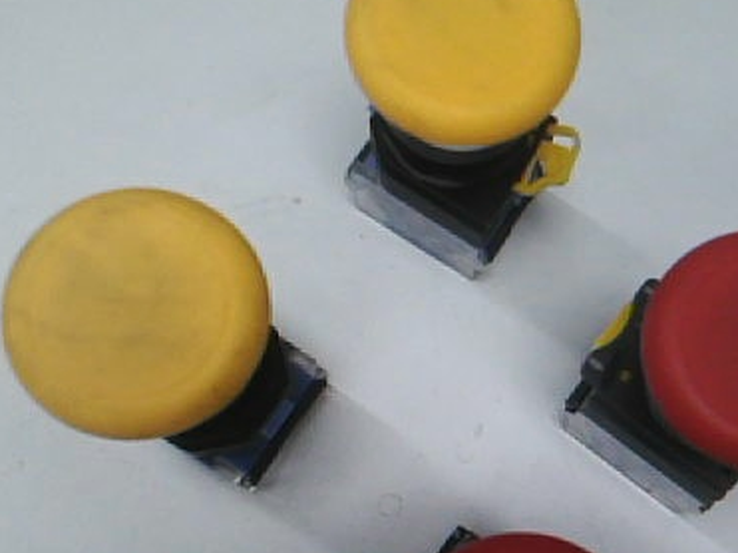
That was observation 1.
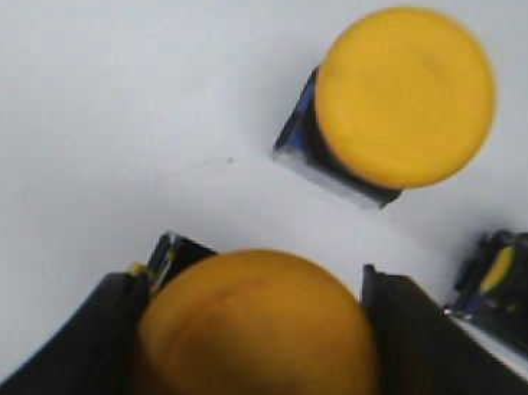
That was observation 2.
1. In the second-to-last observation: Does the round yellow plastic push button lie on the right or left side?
Left
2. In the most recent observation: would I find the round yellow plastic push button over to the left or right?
Right
